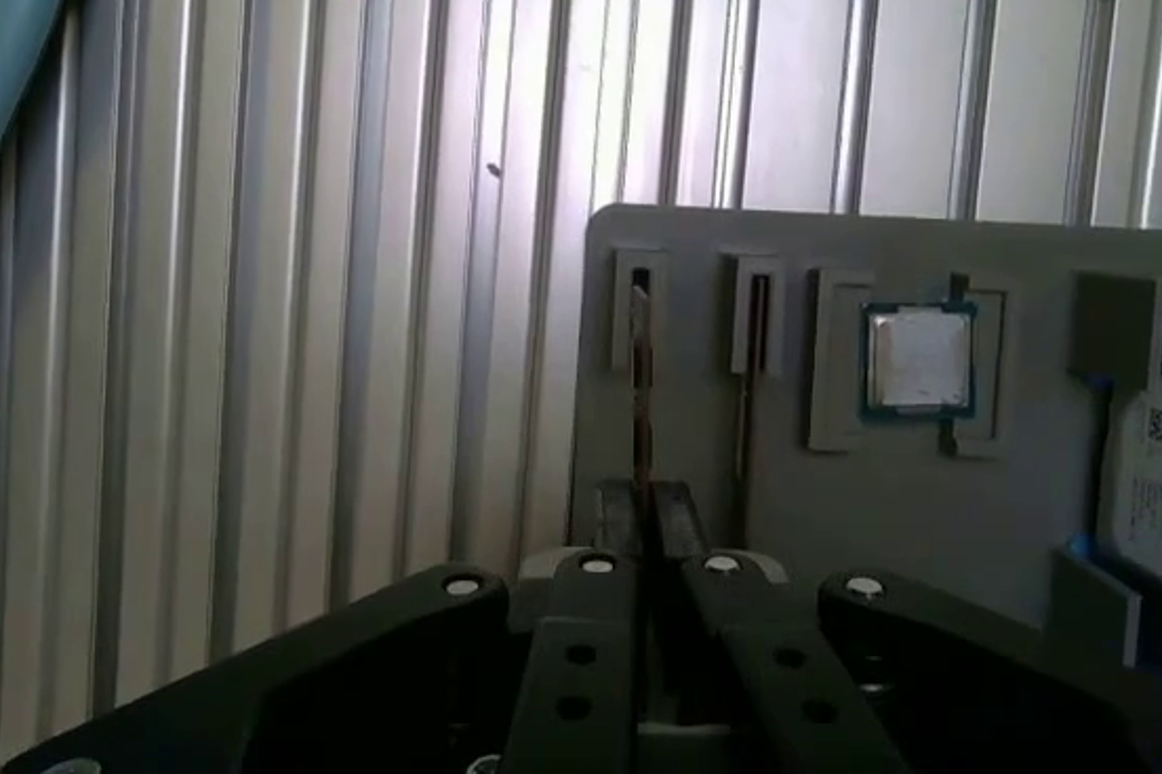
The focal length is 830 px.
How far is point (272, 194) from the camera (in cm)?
27.5
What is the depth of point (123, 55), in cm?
27.3
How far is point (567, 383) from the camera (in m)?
0.277
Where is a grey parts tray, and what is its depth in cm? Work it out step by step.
Pixel: (960, 501)
Edges: (577, 394), (1098, 427)
Span in the image = √((1098 − 577)² + (427 − 394)²) = 522 px
Physical span ≈ 17.1 cm
Depth = focal length × physical span ÷ span in the image = 830 × 17.1 ÷ 522 = 27.2 cm
